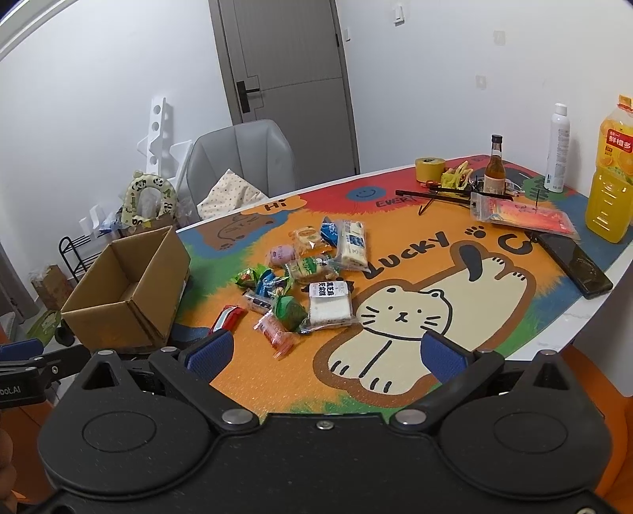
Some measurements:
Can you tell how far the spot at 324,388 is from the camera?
29.4 cm
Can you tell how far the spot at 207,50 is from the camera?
151.8 cm
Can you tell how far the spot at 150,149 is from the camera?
157.8 cm
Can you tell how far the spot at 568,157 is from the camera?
57.1 cm
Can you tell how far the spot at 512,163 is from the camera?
79.6 cm
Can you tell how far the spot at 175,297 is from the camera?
41.4 cm
